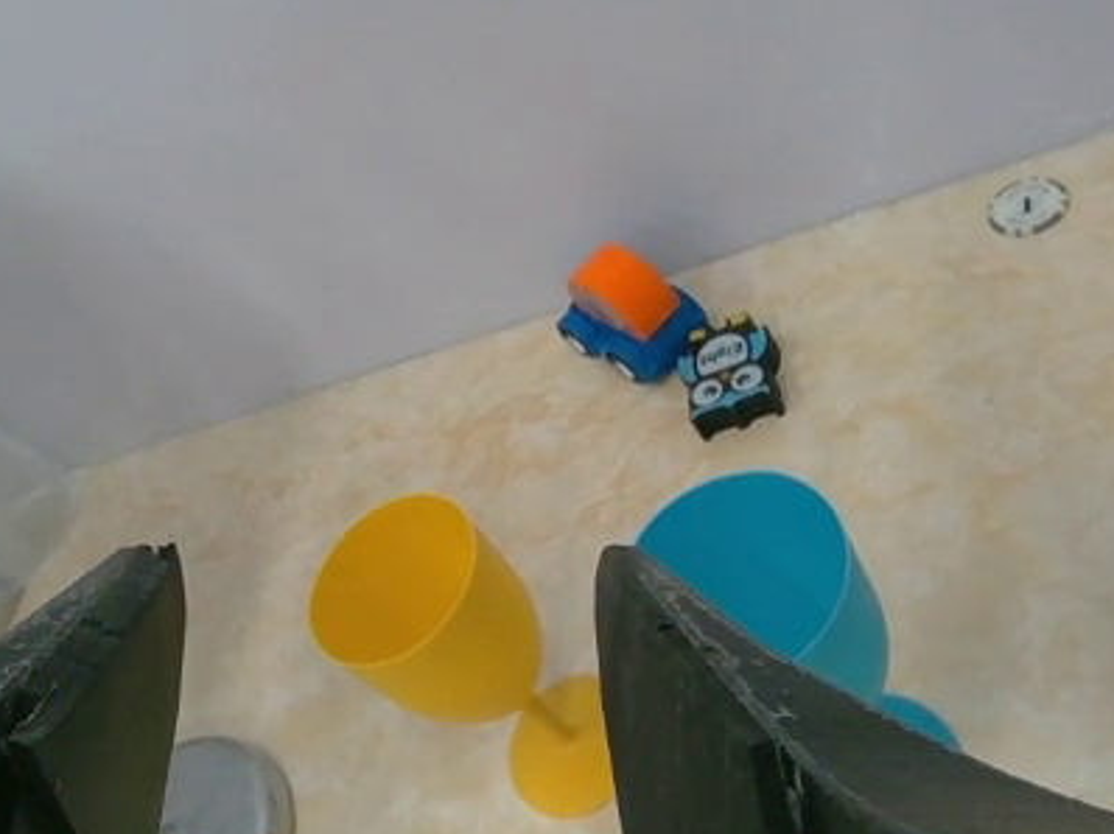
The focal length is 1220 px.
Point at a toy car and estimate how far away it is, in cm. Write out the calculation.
Position in the image: (631, 320)
Endpoints: (573, 279), (681, 354)
Apparent span = sqrt((681 - 573)^2 + (354 - 279)^2) = 131 px
Physical span ≈ 7.7 cm
Depth = focal length * physical span / apparent span = 1220 * 7.7 / 131 = 71.7 cm
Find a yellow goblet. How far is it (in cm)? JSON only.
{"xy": [415, 656], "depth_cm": 47.3}
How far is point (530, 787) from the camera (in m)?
0.597
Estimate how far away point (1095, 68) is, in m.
0.626
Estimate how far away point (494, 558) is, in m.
0.500
